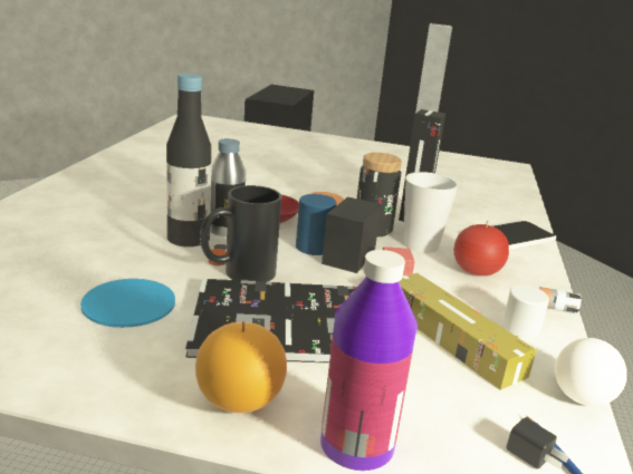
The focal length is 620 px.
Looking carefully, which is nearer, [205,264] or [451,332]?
[451,332]

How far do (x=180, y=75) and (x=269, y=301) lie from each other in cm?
31.5

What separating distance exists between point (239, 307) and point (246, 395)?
19.2cm

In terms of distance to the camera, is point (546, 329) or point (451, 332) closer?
point (451, 332)

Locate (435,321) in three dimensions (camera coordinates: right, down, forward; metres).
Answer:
(0.135, 0.096, 0.701)

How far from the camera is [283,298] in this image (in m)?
0.745

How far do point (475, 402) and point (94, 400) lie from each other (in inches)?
14.25

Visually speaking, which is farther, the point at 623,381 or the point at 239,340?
the point at 623,381

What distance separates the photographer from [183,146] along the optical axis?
32.15 inches

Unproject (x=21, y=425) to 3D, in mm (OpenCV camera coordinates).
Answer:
(-257, 165, 551)

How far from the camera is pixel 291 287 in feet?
2.531

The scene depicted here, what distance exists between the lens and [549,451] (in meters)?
0.540

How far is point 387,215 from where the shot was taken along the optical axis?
947 millimetres

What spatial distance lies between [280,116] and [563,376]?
216.1 cm

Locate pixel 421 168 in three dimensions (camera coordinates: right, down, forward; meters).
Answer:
(0.167, -0.108, 0.987)

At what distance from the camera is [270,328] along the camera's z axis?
683mm

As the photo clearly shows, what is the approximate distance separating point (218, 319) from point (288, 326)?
0.078 meters

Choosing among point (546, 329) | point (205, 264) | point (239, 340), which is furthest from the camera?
point (205, 264)

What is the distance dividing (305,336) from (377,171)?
33.3 centimetres

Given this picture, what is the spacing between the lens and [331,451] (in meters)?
0.526

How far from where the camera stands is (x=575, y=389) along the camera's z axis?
0.603m

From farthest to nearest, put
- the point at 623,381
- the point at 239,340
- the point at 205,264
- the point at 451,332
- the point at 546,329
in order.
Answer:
the point at 205,264 > the point at 546,329 > the point at 451,332 > the point at 623,381 > the point at 239,340

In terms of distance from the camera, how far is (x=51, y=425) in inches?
21.37
